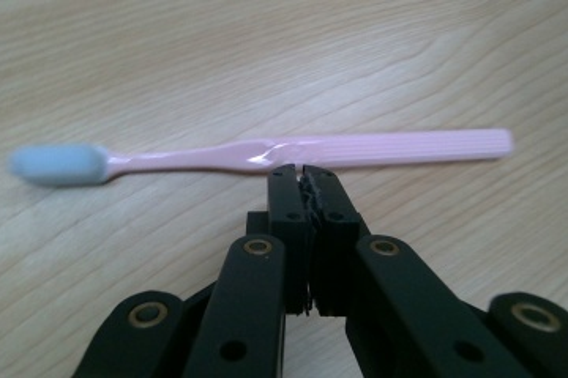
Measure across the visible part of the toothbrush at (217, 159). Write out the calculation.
Physical size: about 19.2 cm
Endpoints: (10, 167), (511, 148)
Size in the image = sqrt((511 - 10)^2 + (167 - 148)^2) = 501 px
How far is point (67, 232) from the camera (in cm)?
11.4
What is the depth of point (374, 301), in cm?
6.4
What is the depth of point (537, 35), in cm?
16.0
